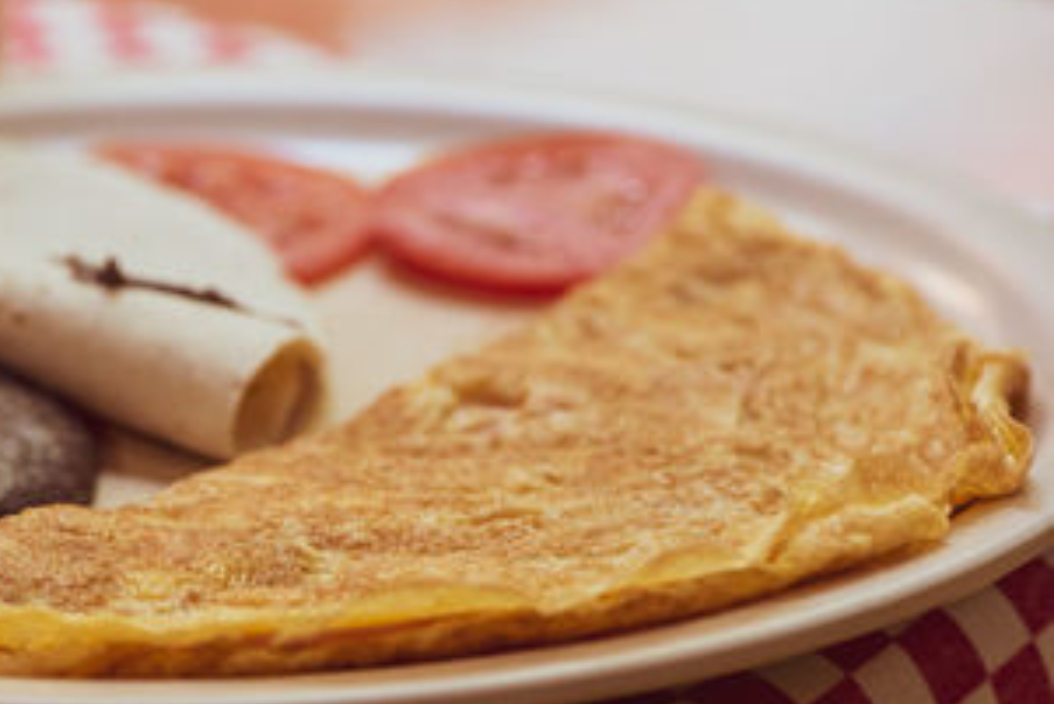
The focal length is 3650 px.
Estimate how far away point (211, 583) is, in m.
0.487
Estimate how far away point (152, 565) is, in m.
0.493
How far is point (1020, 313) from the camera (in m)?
0.576
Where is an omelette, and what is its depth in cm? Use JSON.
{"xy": [488, 495], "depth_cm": 51.4}
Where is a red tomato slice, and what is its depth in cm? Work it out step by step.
Pixel: (534, 208)
Edge pixels: (376, 232), (698, 180)
Span in the image = √((698 - 376)² + (232 - 180)²) = 326 px
Physical span ≈ 5.7 cm
Depth = focal length × physical span / span in the image = 3650 × 5.7 / 326 = 63.8 cm
